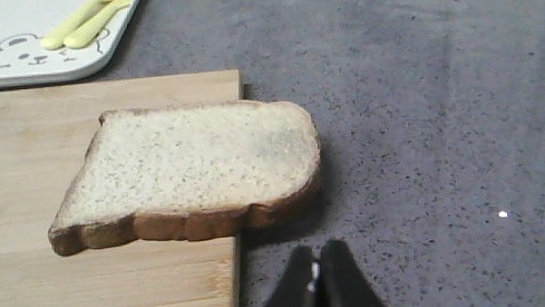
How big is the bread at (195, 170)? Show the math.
Physical size ~ 13.7 cm
Opposite edges: (70, 185), (318, 157)
Size in pixels = sqrt((318 - 70)**2 + (185 - 157)**2) = 250 px
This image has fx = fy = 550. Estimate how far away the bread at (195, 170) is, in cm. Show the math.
Distance from the camera = focal length * physical size / size in pixels = 550 * 13.7 / 250 = 30.1 cm
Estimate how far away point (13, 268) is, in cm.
28.0
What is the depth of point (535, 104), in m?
0.40
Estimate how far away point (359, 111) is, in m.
0.41
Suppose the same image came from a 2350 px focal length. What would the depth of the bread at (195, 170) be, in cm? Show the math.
Distance from the camera = focal length * physical size / size in pixels = 2350 * 13.7 / 250 = 128.8 cm
